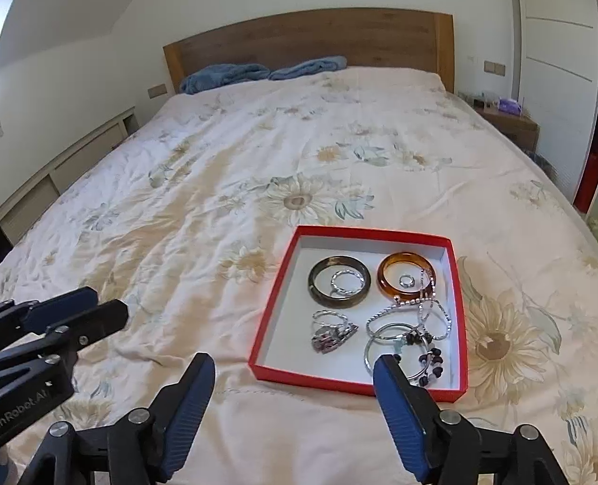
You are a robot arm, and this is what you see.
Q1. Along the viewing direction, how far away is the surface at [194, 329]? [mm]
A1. Estimated at 334mm.

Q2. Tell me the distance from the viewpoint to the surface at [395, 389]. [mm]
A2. 89mm.

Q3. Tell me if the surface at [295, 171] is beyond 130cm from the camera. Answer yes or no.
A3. no

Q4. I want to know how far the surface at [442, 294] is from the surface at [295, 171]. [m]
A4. 0.387m or so.

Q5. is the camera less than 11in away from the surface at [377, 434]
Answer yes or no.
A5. yes

